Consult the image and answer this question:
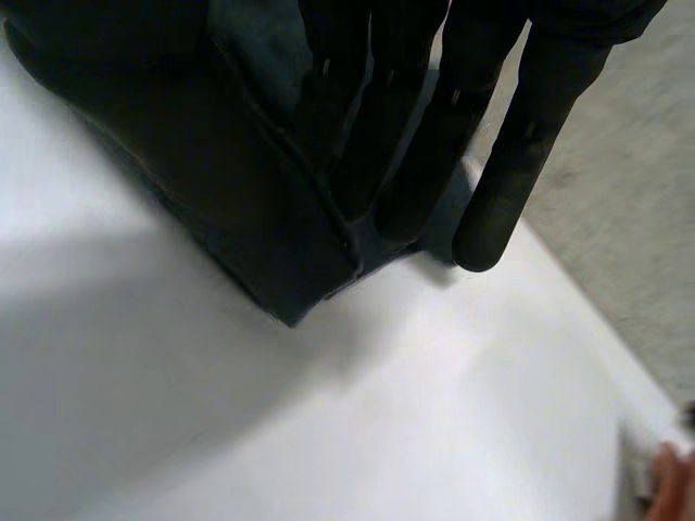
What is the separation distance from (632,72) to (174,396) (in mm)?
590

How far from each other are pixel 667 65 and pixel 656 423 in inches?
15.18

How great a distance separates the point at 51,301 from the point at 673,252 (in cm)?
60.3

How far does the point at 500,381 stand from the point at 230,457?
0.173 m

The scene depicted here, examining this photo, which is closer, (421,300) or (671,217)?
(421,300)

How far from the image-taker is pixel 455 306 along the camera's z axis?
10.59 inches

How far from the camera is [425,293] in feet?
0.835

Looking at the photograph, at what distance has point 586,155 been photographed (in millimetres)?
531

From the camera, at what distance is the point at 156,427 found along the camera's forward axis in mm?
120

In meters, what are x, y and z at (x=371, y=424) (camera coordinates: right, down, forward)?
(0.011, 0.065, 0.164)

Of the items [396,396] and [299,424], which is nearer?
[299,424]

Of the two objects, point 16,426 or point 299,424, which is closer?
point 16,426

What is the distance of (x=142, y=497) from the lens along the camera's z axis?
10.8cm

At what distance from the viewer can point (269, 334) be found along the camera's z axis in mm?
162

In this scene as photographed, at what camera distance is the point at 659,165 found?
0.492 m

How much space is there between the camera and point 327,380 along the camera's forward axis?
16.6 cm

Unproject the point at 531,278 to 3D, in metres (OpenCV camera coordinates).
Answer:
(0.185, 0.021, 0.419)

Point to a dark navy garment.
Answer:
[186,142]

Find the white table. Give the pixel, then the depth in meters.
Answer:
(358, 424), 0.161 meters
